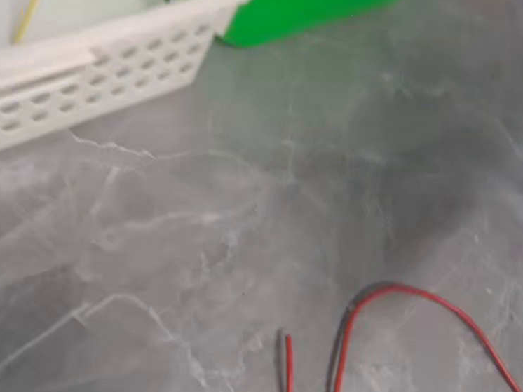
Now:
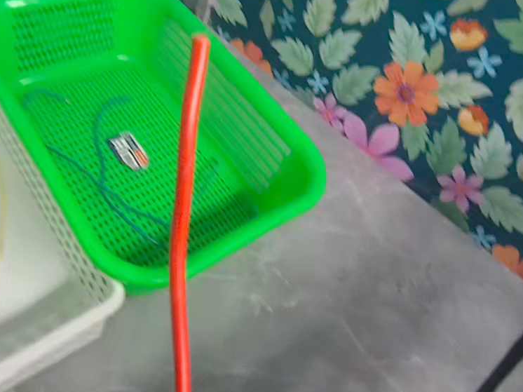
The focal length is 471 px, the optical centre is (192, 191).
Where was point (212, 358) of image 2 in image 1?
[337, 139]
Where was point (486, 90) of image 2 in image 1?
out of view
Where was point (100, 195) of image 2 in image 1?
out of view
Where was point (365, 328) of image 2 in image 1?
out of view
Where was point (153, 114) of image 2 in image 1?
out of view
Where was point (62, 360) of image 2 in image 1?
[139, 106]
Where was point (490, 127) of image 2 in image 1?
out of view
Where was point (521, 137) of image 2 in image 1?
out of view
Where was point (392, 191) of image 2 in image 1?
out of view
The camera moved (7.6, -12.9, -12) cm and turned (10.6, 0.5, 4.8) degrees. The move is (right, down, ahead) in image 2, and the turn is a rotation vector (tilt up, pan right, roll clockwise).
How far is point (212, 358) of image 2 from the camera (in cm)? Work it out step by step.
Match in image 1: (337, 139)
Lens distortion: small, but non-square pixels can throw off triangulation
Depth by eye ≈ 43.9 cm
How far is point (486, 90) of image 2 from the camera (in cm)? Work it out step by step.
Match in image 1: out of view, so can't triangulate
Depth by eye ≈ 59.1 cm
